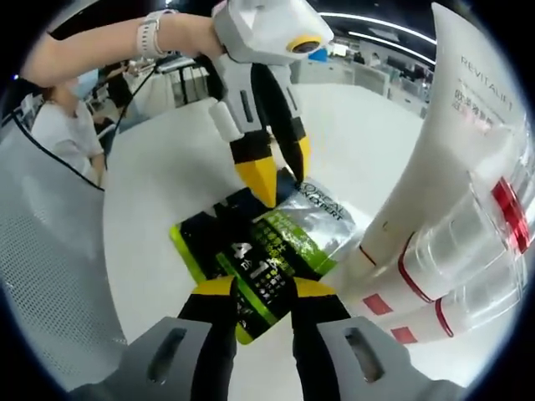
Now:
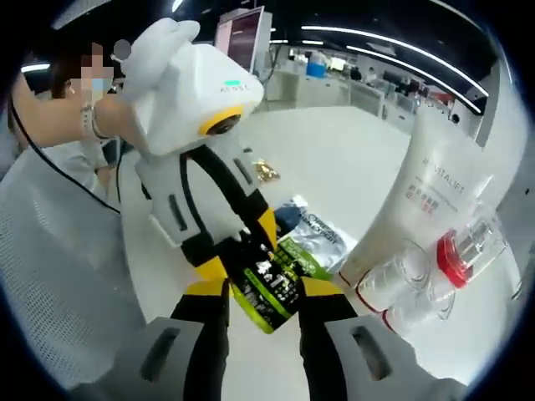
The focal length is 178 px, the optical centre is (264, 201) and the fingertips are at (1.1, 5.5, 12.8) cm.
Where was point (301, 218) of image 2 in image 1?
[295, 188]
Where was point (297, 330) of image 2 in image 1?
[289, 331]
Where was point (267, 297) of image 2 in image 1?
[245, 293]
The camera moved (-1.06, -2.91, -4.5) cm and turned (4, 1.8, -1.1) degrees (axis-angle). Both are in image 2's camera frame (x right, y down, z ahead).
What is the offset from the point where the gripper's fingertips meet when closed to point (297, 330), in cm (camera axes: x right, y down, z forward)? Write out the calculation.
Match in image 1: (289, 331)
Lens distortion: too large to triangulate
Depth ≈ 13.9 cm
Right of the camera ≈ 3.2 cm
Down from the camera ≈ 12.7 cm
From the fingertips = (right, down, depth) − fingertips = (3.2, 12.7, 13.9) − (1.1, 5.5, 12.8) = (2.1, 7.2, 1.1) cm
Is that point where the fingertips would close? no
